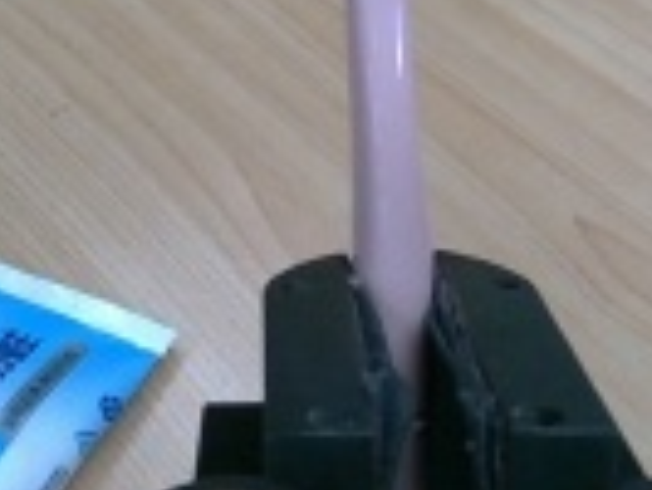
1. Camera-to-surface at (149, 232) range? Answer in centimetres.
30.4 centimeters
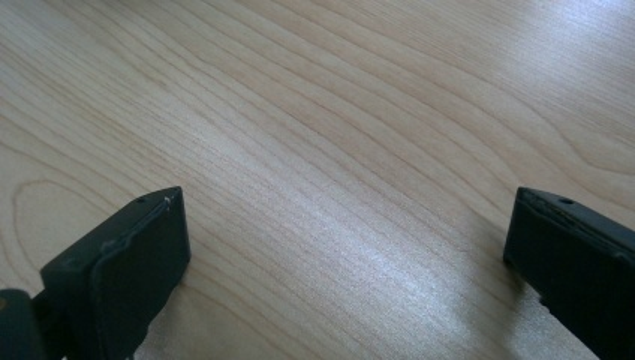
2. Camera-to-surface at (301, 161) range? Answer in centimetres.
11.1 centimeters
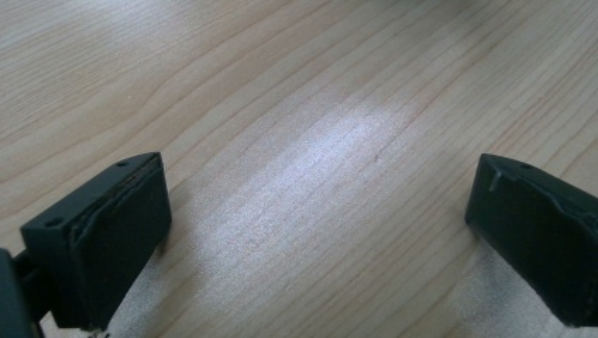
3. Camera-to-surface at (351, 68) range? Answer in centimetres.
12.0 centimeters
